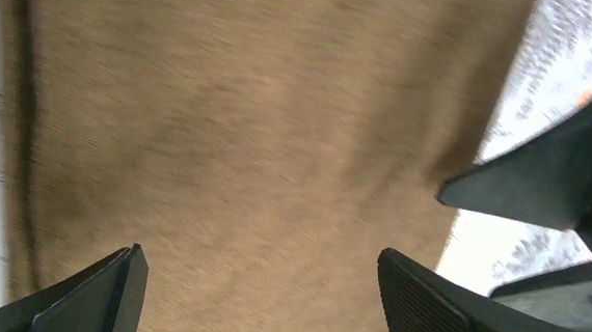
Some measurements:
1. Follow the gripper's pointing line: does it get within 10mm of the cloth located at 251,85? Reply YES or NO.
NO.
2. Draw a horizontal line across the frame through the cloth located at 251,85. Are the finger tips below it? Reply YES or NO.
YES.
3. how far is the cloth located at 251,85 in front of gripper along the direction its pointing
Roughly 6.2cm.
